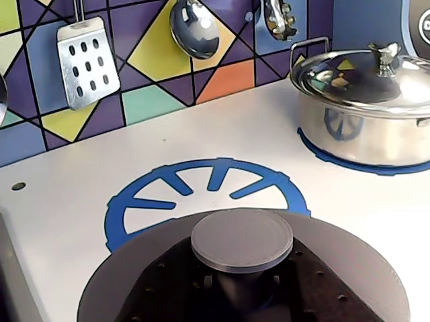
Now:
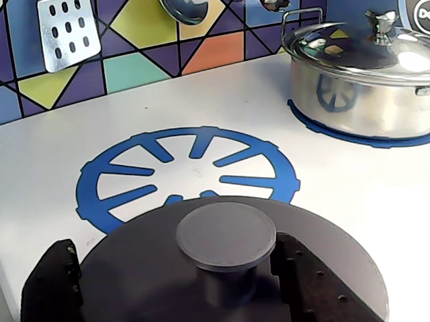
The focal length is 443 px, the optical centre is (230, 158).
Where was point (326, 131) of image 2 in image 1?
[333, 159]
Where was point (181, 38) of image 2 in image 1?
[194, 69]
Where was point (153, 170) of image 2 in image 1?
[175, 204]
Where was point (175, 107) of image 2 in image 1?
[191, 138]
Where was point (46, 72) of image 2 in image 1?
[67, 107]
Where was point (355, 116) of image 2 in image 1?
[361, 146]
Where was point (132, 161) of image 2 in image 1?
[154, 194]
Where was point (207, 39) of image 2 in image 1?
[219, 68]
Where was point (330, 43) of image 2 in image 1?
[337, 75]
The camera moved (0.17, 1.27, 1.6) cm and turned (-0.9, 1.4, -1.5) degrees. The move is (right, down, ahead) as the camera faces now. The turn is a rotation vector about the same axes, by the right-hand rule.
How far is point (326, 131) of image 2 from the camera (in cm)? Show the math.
Match in image 1: (333, 159)
Lens distortion: small
Corrected for the turn = (333, 159) rotated by (0.9, -1.4, 1.5) degrees = (322, 155)
Parallax in y = 155 − 131 = 24 px
Pixels from centre = 155 − 158 = -3 px
Depth = (focal length × move down − pixels from centre × move ahead) / parallax = (443 × 1.27 − (-3) × 1.6) / 24 = (562.61 − (-4.8)) / 24 = 567.41 / 24 = 23.6 cm
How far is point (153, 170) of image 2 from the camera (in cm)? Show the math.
Match in image 1: (175, 204)
Lens distortion: small
Corrected for the turn = (175, 204) rotated by (0.9, -1.4, 1.5) degrees = (163, 196)
Parallax in y = 196 − 170 = 26 px
Pixels from centre = 196 − 158 = 38 px
Depth = (focal length × move down − pixels from centre × move ahead) / parallax = (443 × 1.27 − 38 × 1.6) / 26 = (562.61 − 60.8) / 26 = 501.81 / 26 = 19.3 cm
